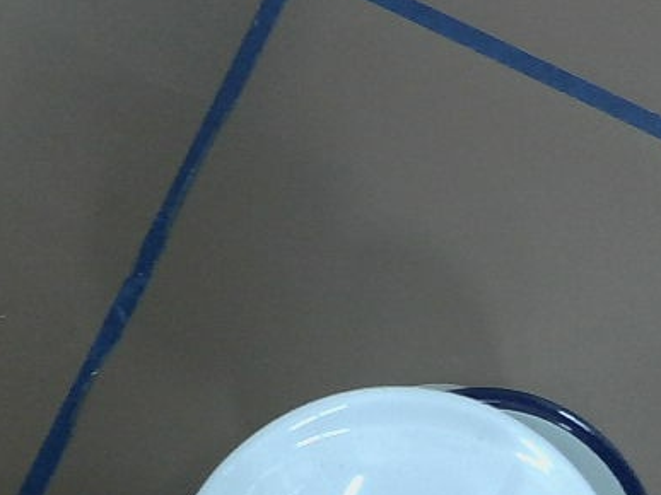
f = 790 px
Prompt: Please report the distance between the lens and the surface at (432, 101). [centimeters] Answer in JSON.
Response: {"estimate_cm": 35.6}

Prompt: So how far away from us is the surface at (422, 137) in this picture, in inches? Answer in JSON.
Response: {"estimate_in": 13.9}

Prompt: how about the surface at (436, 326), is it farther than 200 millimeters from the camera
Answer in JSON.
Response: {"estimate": true}

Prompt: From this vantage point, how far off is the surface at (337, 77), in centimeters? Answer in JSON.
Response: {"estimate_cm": 35.6}

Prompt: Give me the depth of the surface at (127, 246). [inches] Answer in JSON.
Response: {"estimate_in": 13.7}

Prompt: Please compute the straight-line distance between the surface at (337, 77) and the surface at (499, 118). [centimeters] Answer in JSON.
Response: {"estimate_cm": 7.5}

